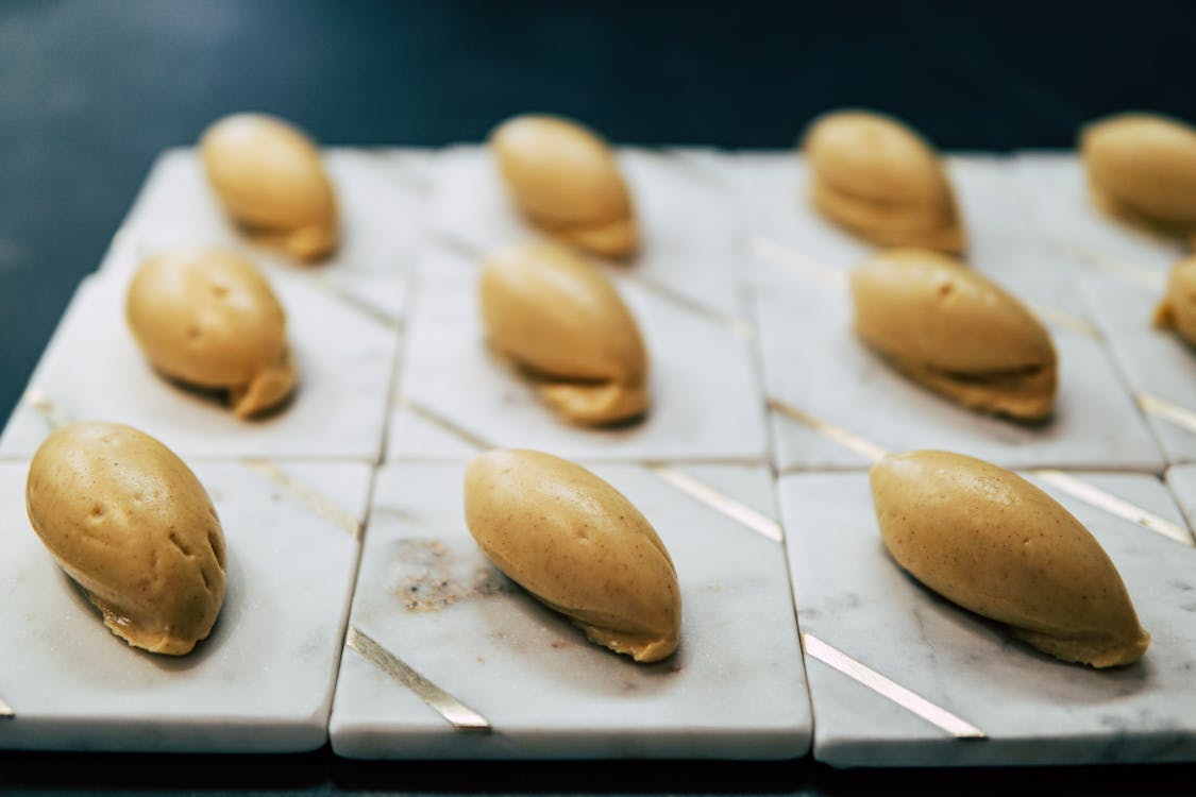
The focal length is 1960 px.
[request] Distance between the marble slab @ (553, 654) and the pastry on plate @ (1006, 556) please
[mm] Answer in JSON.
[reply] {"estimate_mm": 100}
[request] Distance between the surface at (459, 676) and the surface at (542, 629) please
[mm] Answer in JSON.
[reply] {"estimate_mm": 22}
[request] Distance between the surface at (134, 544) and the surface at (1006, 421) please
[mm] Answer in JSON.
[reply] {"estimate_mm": 217}
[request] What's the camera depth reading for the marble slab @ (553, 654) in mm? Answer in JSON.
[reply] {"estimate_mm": 420}
